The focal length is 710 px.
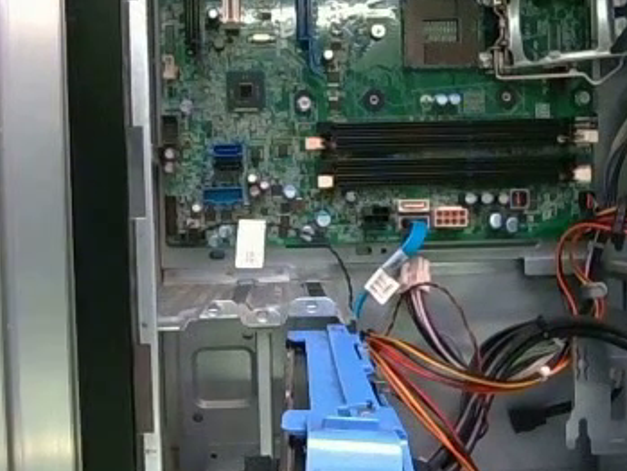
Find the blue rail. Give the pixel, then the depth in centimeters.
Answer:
(349, 461), 12.5 centimeters

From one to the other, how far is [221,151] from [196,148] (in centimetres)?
1.6

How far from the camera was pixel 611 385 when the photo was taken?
0.369 meters

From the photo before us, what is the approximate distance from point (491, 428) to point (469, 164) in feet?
0.520

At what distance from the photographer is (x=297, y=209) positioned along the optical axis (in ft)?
1.308

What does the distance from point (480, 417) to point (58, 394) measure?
0.793ft

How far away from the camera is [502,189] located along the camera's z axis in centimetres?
40.2

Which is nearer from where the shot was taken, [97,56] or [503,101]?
[97,56]

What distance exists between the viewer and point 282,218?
398 millimetres

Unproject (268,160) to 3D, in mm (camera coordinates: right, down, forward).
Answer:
(-25, -42, 397)

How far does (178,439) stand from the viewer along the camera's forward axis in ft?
1.369

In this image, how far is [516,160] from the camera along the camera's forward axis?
1.307ft

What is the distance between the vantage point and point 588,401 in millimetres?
369

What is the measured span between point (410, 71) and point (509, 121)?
0.062 metres

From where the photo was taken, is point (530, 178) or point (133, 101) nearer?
point (133, 101)

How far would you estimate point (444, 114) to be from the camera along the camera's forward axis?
0.400 meters

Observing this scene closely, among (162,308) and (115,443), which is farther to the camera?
(162,308)

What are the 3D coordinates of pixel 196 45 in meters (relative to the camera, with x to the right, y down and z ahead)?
(-0.065, -0.105, 0.391)
